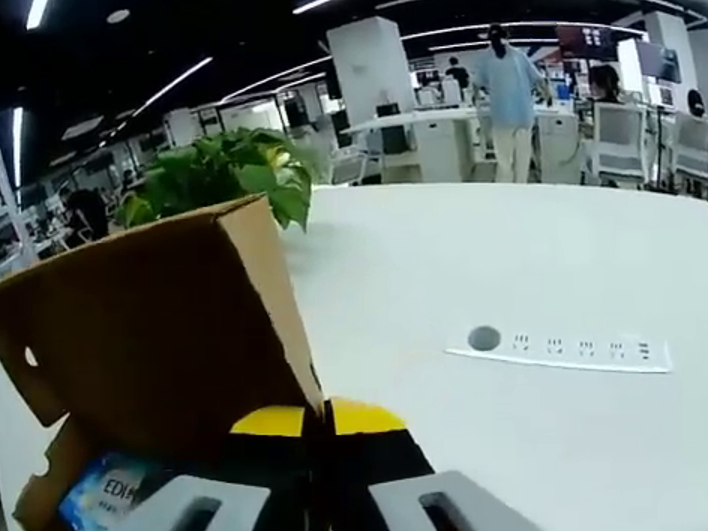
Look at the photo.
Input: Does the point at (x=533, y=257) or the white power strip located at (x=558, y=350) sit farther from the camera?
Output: The point at (x=533, y=257) sits farther back.
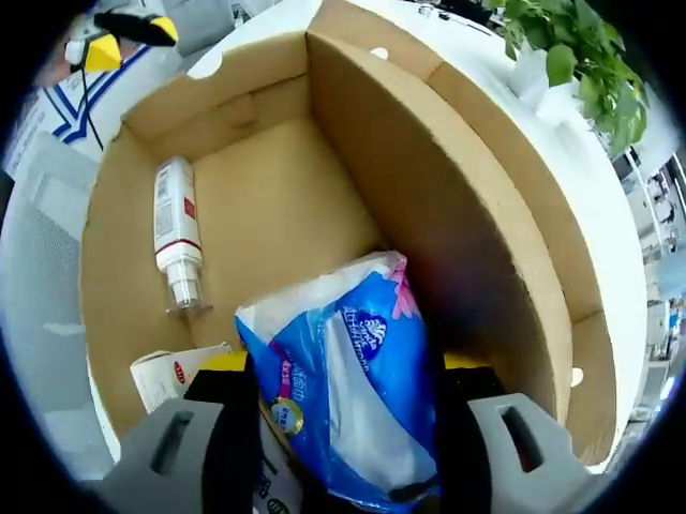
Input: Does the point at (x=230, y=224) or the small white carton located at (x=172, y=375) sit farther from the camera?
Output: The point at (x=230, y=224) sits farther back.
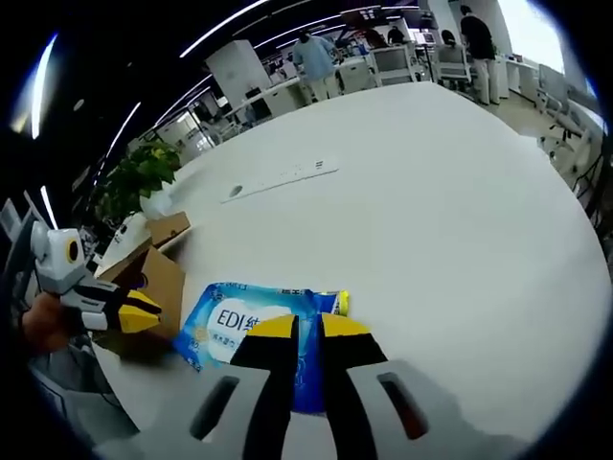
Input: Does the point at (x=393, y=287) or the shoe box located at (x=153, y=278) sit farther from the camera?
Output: The shoe box located at (x=153, y=278) sits farther back.
